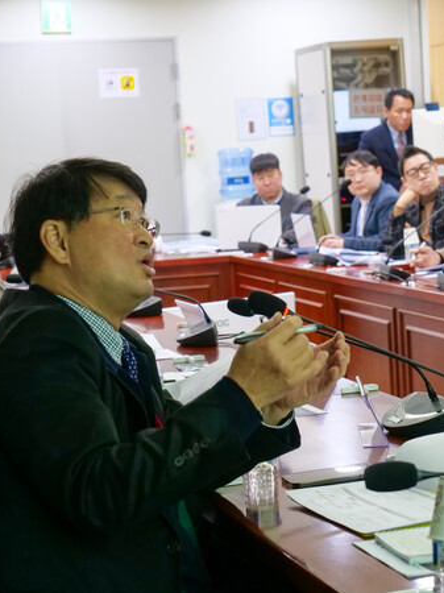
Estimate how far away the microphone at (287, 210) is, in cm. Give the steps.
Edges: (239, 201), (296, 246)
Physical size parallel to the image plane ~ 40.1 cm
Size in the image = sqrt((296 - 239)**2 + (246 - 201)**2) = 73 px
Focal length ~ 1460 px
Depth = focal length * physical size / size in the image = 1460 * 40.1 / 73 = 802.0 cm
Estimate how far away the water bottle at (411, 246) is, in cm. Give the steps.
Edges: (407, 227), (410, 259)
Physical size parallel to the image plane ~ 15.0 cm
Size in the image = sqrt((410 - 407)**2 + (259 - 227)**2) = 32 px
Depth = focal length * physical size / size in the image = 1460 * 15.0 / 32 = 684.4 cm
